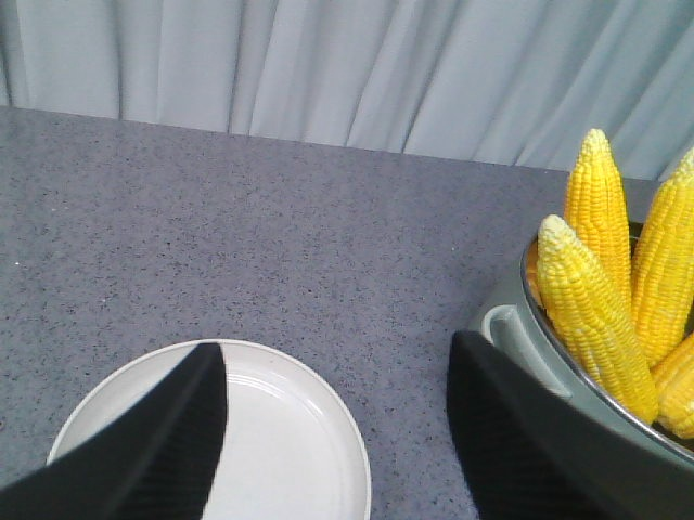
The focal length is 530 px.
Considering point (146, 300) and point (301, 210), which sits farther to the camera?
point (301, 210)

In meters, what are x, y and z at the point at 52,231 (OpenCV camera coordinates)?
(-0.260, -0.006, 0.496)

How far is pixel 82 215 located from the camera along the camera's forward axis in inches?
20.54

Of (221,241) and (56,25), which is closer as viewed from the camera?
(221,241)

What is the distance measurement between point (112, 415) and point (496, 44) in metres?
0.581

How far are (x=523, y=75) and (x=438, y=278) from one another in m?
0.329

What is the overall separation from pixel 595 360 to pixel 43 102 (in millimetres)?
630

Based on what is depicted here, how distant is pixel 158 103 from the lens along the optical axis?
26.00 inches

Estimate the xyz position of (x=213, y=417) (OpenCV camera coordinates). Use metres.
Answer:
(-0.024, 0.036, 0.107)

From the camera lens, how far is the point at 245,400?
15.56 inches

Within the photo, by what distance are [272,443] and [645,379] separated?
256 millimetres

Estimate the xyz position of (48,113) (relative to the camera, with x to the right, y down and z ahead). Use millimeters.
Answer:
(-338, -146, 636)

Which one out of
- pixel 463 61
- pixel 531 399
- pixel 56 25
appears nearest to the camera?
pixel 531 399

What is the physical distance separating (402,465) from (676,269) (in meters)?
0.255

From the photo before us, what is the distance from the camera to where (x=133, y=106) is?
0.663 m

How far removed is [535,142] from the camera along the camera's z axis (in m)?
0.782

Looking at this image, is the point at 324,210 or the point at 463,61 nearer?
the point at 324,210

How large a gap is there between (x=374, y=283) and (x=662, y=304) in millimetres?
244

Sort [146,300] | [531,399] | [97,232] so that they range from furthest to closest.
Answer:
[97,232] > [146,300] > [531,399]

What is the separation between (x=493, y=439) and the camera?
0.094 m

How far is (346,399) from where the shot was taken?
1.402 ft

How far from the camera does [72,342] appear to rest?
0.411 metres

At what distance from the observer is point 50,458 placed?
319 millimetres
